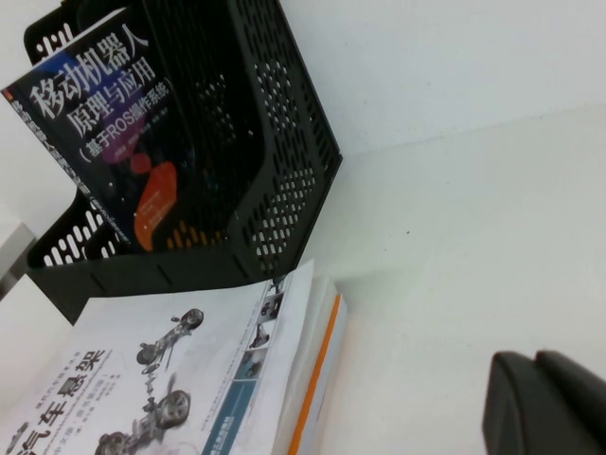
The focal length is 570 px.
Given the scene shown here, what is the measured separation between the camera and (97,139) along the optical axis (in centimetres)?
52.3

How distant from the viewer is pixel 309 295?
0.421 m

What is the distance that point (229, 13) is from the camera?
52.3 cm

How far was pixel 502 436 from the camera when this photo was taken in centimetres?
10.6

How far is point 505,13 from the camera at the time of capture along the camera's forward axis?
0.538 metres

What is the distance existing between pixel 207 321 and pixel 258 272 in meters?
0.060

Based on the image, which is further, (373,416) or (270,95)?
(270,95)

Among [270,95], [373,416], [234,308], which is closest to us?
[373,416]

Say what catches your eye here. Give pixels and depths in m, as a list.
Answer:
- white table (454, 238): 0.503 m
- stand (276, 142): 0.557 m

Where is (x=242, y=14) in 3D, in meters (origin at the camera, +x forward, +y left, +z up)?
(0.536, 0.054, 0.209)

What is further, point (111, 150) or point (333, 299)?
point (111, 150)

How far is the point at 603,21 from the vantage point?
1.699 ft

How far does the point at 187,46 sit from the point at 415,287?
339 millimetres

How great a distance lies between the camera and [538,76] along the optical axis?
0.569 m

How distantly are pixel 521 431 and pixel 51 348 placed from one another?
598 millimetres

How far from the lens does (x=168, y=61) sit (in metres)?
0.587

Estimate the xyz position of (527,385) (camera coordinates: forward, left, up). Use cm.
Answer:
(9.9, -3.9, -2.5)

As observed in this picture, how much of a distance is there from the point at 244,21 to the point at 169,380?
0.330 m
